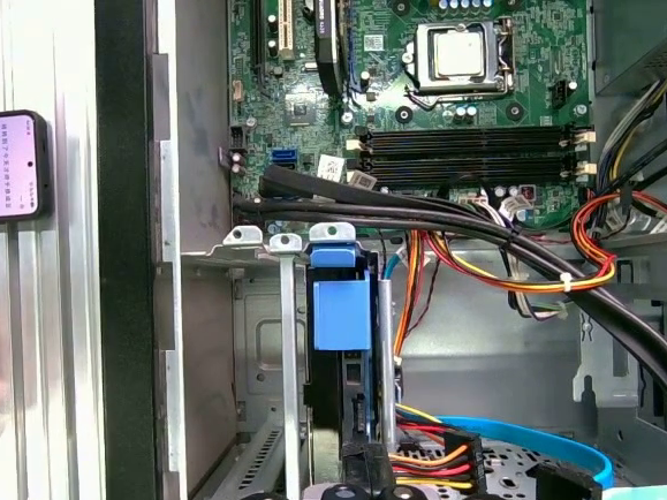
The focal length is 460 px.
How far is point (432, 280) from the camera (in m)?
0.32
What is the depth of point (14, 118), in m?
0.33
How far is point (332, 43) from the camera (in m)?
0.24
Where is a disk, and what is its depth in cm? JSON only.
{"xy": [340, 310], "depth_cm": 17.1}
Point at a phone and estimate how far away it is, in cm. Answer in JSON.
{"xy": [5, 167], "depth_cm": 32.7}
